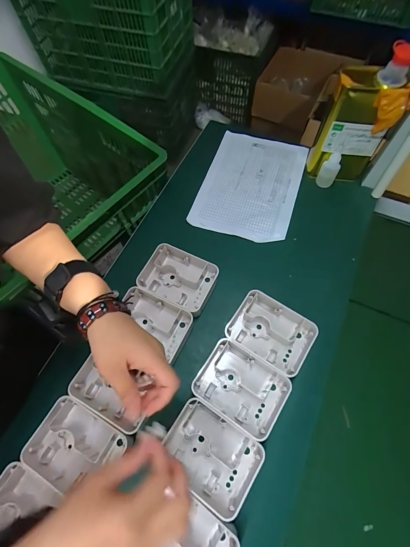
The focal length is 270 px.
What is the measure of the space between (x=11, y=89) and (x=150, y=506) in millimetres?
1108

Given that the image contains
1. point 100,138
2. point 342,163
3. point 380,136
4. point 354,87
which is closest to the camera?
point 354,87

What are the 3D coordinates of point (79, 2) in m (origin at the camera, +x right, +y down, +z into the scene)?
(-0.452, -0.978, 0.986)

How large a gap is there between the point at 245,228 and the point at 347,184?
0.240m

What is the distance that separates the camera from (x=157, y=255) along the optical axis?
1.715 ft

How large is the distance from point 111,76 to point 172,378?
1469mm

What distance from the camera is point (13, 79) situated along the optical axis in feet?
2.635

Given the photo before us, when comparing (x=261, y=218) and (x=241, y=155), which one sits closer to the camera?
(x=261, y=218)

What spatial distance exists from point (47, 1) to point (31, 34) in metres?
0.249

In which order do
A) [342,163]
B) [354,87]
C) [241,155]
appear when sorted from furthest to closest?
1. [241,155]
2. [342,163]
3. [354,87]

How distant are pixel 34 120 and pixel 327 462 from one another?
1187 mm

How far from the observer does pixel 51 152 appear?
0.986 metres

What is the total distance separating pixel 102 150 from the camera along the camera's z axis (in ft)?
2.608

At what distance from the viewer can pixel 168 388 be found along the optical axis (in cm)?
27.2

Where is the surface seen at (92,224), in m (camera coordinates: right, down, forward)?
(-0.210, -0.092, 0.509)

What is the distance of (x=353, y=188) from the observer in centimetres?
57.5

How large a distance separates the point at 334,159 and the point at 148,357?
1.675ft

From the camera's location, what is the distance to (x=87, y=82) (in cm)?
133.1

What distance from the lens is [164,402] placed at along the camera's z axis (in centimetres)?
27.2

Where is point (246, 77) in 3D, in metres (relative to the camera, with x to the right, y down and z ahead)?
(0.207, -0.988, 1.376)

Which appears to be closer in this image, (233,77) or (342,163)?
(342,163)

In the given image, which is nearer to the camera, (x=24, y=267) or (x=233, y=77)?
(x=24, y=267)

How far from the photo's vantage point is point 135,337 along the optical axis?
0.278 metres
